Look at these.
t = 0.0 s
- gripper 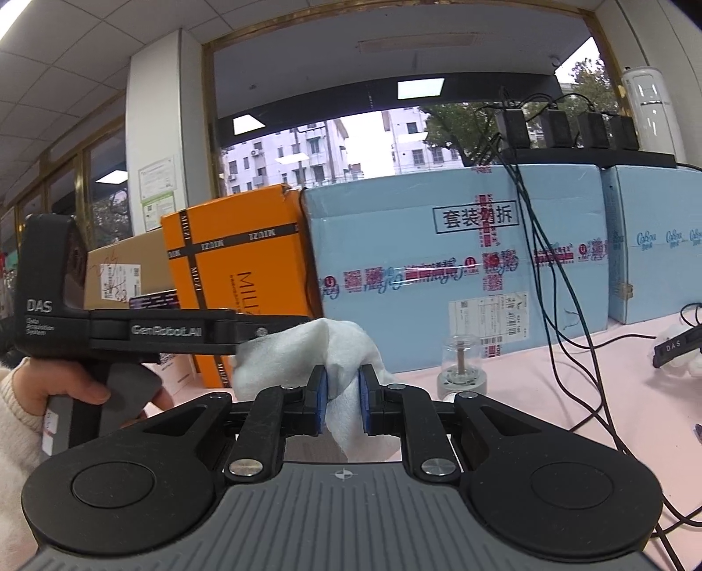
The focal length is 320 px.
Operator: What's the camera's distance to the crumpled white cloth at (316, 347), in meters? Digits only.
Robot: 0.13
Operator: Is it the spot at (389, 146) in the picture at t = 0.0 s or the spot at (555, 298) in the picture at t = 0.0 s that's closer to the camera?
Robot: spot at (555, 298) in the picture at t = 0.0 s
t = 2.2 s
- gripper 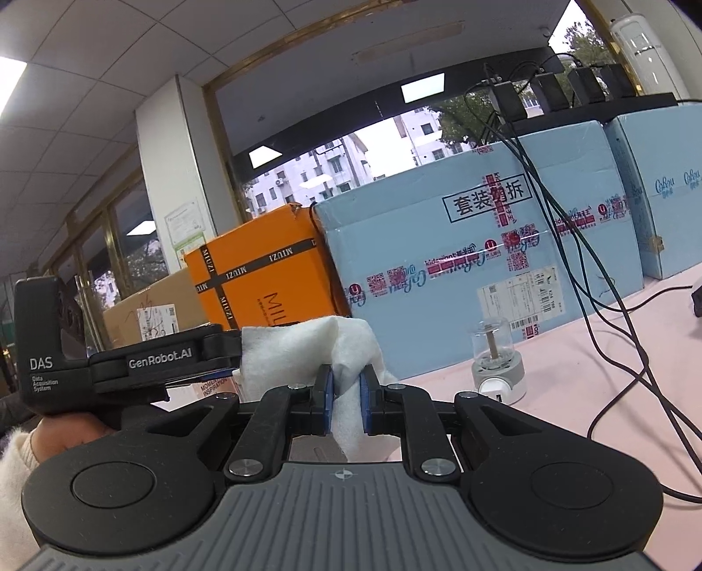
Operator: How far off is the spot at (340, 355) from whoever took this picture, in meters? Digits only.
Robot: 0.13
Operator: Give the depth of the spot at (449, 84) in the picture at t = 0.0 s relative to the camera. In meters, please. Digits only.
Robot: 3.25
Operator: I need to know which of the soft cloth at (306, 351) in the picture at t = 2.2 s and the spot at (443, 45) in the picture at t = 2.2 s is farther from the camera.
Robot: spot at (443, 45) in the picture at t = 2.2 s
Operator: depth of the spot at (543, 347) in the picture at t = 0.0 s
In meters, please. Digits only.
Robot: 0.45
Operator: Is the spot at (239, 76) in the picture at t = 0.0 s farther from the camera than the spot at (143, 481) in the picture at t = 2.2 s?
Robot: yes
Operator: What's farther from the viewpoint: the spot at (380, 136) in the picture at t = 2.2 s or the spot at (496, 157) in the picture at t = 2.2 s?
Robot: spot at (380, 136) in the picture at t = 2.2 s
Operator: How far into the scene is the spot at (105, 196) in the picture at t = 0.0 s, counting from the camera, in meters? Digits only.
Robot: 2.84
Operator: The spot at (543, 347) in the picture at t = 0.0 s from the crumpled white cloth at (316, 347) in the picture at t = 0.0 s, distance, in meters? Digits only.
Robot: 0.47
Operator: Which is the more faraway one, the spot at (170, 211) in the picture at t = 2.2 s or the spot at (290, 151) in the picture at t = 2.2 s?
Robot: spot at (290, 151) in the picture at t = 2.2 s
